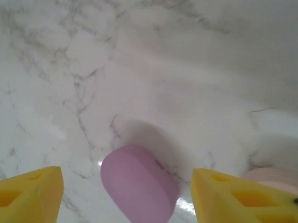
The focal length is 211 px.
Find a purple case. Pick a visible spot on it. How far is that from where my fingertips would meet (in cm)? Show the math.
Where the fingertips would meet: at (129, 173), depth: about 9.4 cm
Purple case: at (139, 182), depth: about 13.9 cm
Forward = object depth - fingertip depth = 13.9 - 9.4 = 4.5 cm
Right of the fingertips: about 0.7 cm
Down from the fingertips: about 2.3 cm
Straight-line distance = sqrt(forward^2 + right^2 + down^2) = sqrt(4.5^2 + 0.7^2 + 2.3^2) = 5.1 cm
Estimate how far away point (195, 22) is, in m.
0.136
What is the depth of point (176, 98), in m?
0.148
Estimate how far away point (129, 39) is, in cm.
16.1
